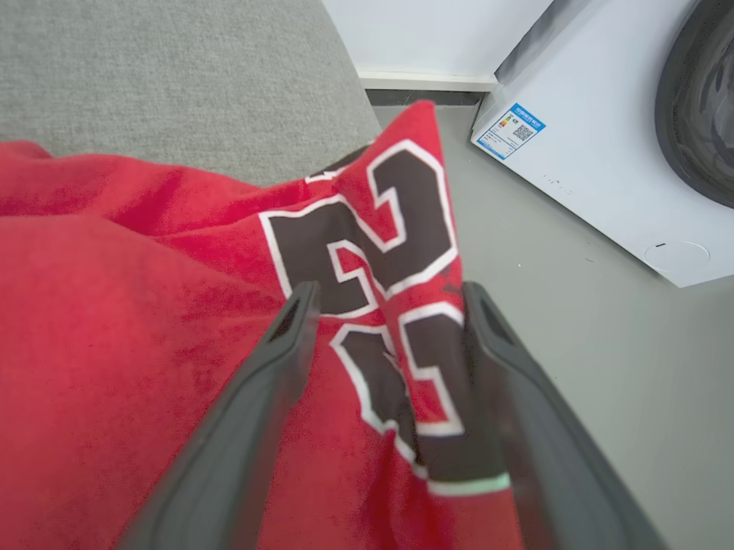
The real-world distance between the spot at pixel column 547, row 98 and the small blue-and-white label seen at column 510, row 131 is approximately 4 inches.
The scene depth at the small blue-and-white label seen at column 510, row 131 is 28 inches.
The spot at pixel column 529, row 147 appears at a camera distance of 28 inches.
Compared with the spot at pixel column 115, row 134, the spot at pixel column 510, row 203 is farther from the lens by 26 inches.
From the spot at pixel column 716, row 35 to the spot at pixel column 115, row 134 it is 26 inches.
The camera is separated from the spot at pixel column 623, row 273 by 34 inches.
